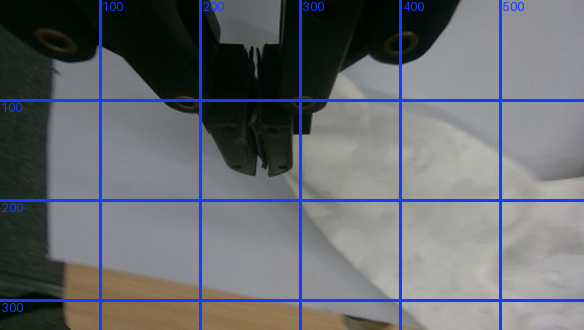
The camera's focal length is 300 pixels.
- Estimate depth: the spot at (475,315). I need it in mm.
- Roughly 213 millimetres.
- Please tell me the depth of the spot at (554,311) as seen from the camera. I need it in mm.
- Roughly 223 millimetres.
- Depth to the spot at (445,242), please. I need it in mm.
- Roughly 189 millimetres.
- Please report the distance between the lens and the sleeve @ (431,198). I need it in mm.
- Roughly 177 millimetres.
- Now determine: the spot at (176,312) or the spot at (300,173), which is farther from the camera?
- The spot at (176,312).
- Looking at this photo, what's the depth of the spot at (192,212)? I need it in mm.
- Roughly 188 millimetres.
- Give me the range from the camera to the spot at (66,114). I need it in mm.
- Roughly 165 millimetres.
